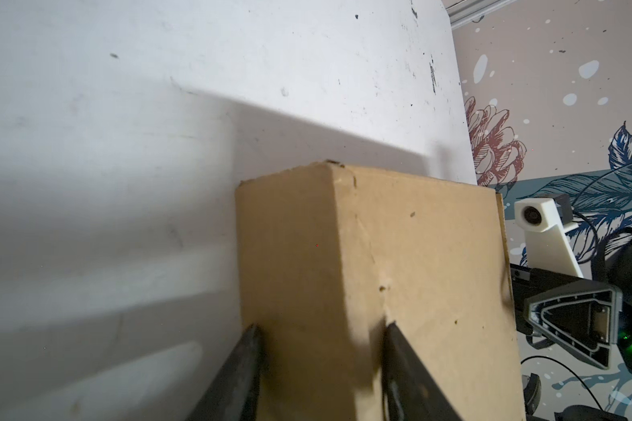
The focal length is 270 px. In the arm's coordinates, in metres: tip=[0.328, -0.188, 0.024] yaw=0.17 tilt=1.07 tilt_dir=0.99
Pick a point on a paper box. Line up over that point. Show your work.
Paper box: at (416, 280)
Spot straight below the gripper: (317, 338)
Gap right in the picture ≈ 0.046 m
Gap up in the picture ≈ 0.015 m
Picture right, in the arm's axes = (cos(yaw), sin(yaw)) = (cos(0.17), sin(0.17)) = (0.986, 0.169)
Picture up, in the arm's axes = (-sin(yaw), cos(yaw)) = (-0.169, 0.986)
Move = gap right * picture right + gap up * picture up = 0.046 * (0.986, 0.169) + 0.015 * (-0.169, 0.986) = (0.043, 0.023) m
Target = tip + move = (0.328, -0.188) + (0.043, 0.023) = (0.371, -0.165) m
Length of the move = sqrt(0.043^2 + 0.023^2) = 0.049 m
Lined up already (within 0.02 m)? 0.049 >= 0.02, so no
